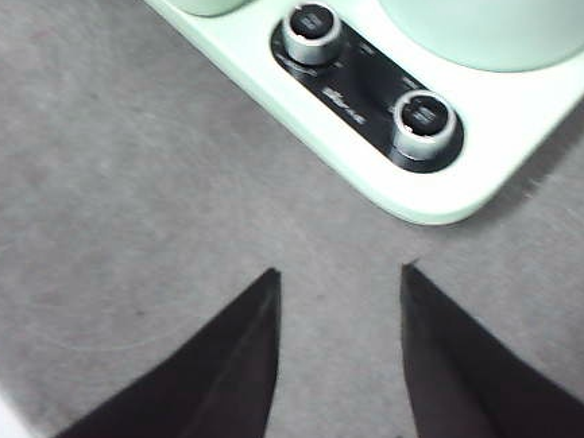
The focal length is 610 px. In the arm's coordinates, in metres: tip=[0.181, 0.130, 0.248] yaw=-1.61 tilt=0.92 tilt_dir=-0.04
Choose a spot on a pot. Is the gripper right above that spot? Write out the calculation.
Pot: pixel (484, 2)
Spot straight below the gripper: (333, 430)
Offset right in the image ≈ 0.075 m
Offset up in the image ≈ 0.186 m
Image right, in the arm's axes = (cos(yaw), sin(yaw)) = (cos(-1.61), sin(-1.61)) = (-0.039, -0.999)
Image up, in the arm's axes = (-sin(yaw), cos(yaw)) = (0.999, -0.039)
Move = offset right * image right + offset up * image up = 0.075 * (-0.039, -0.999) + 0.186 * (0.999, -0.039) = (0.183, -0.082) m
Goal = tip + move = (0.181, 0.130) + (0.183, -0.082) = (0.364, 0.048) m
Length of the move = sqrt(0.183^2 + (-0.082)^2) = 0.201 m
Lined up (within 0.02 m)? 0.201 >= 0.02, so no
